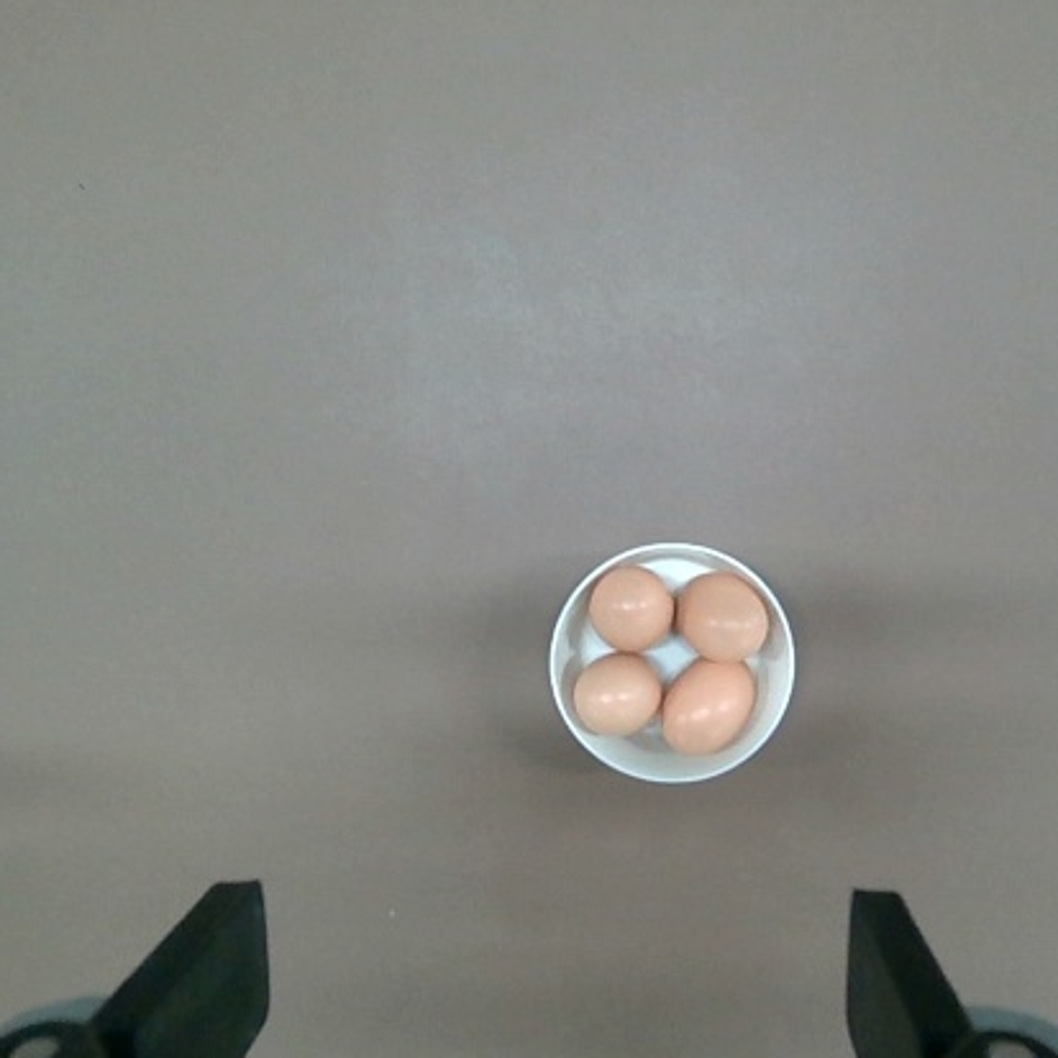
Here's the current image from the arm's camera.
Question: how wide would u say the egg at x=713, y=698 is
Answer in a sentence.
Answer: In reality, the egg at x=713, y=698 is 42 millimeters wide.

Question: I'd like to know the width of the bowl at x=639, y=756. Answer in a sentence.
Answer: The bowl at x=639, y=756 measures 121 millimeters across.

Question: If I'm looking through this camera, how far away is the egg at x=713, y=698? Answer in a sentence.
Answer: The distance between the lens and the egg at x=713, y=698 is 487 millimeters.

